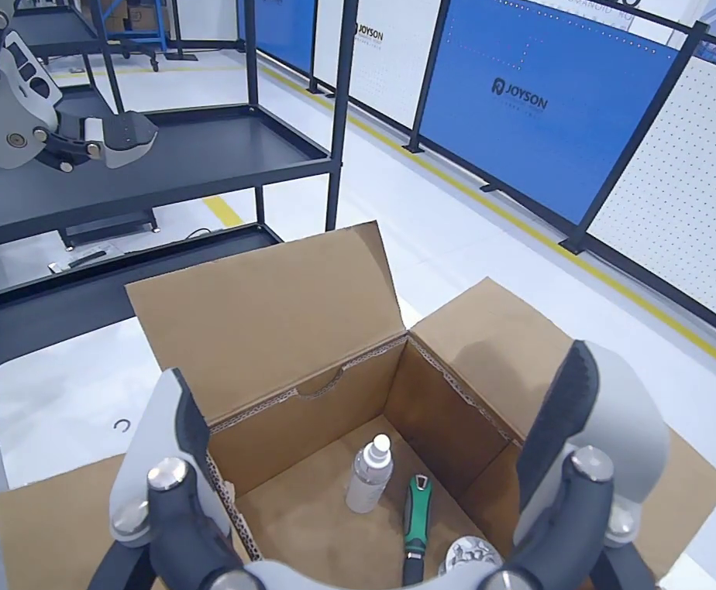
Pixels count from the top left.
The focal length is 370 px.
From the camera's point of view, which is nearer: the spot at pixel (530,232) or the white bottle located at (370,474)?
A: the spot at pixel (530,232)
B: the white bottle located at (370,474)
B

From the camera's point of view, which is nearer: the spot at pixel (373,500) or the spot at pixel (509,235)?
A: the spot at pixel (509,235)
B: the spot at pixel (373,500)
B

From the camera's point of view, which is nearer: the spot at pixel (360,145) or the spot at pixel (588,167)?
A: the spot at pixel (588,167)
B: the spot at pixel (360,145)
A

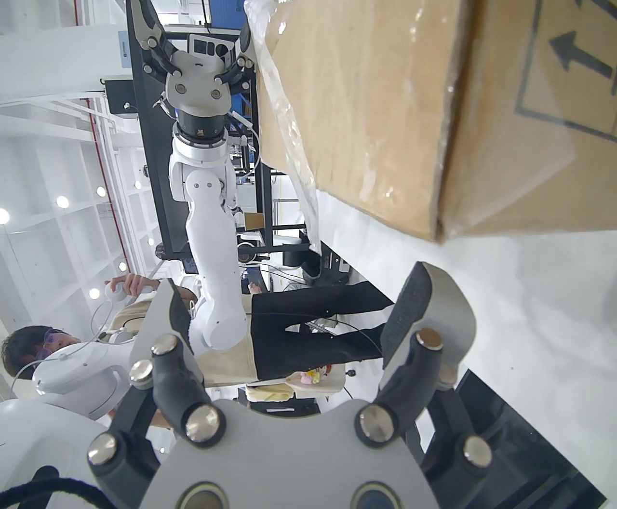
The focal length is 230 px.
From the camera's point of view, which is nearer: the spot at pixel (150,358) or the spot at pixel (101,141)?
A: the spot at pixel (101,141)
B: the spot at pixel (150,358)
B

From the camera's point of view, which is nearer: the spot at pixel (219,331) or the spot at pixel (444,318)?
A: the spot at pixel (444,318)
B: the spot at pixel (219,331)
A

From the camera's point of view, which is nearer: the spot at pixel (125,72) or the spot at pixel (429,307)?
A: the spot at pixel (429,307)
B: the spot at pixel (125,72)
A

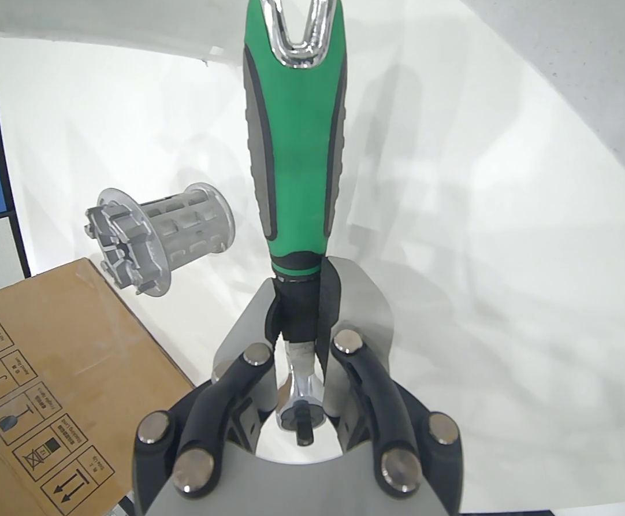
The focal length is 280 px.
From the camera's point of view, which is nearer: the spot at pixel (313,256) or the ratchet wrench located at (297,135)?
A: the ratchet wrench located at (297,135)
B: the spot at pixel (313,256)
A

